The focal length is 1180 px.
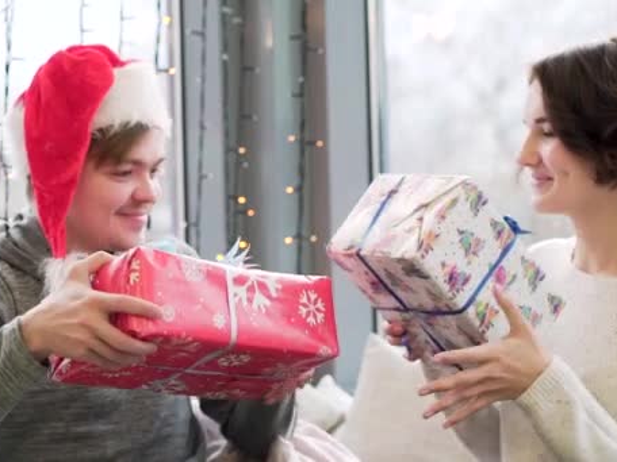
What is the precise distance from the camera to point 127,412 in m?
2.08

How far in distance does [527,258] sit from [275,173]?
206 centimetres

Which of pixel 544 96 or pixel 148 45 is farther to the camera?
pixel 148 45

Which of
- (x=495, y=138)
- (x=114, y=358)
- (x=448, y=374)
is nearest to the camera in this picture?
(x=114, y=358)

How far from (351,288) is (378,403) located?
0.83 metres

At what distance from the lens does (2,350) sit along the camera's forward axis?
1.67m

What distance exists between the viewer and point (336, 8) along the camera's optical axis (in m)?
3.70

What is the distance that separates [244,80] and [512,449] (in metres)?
2.09

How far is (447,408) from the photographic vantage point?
182cm

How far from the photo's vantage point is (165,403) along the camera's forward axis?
6.99ft

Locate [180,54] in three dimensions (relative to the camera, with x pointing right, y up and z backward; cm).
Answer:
(-40, 56, -374)

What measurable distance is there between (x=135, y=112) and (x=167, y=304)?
608mm

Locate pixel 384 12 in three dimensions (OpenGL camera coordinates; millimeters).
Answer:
(240, 685, -3712)

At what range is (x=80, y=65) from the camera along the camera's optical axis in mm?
2096

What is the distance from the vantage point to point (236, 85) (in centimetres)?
381

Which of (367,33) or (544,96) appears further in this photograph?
(367,33)

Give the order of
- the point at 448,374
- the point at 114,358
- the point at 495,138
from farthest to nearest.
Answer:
the point at 495,138 > the point at 448,374 > the point at 114,358

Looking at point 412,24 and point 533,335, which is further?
point 412,24

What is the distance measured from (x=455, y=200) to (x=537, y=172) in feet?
1.34

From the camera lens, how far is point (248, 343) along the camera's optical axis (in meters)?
1.60

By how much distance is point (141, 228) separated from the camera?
81.8 inches

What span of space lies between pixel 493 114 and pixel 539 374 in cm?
179

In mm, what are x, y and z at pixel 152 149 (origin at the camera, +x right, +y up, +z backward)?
(-273, 143, -2075)
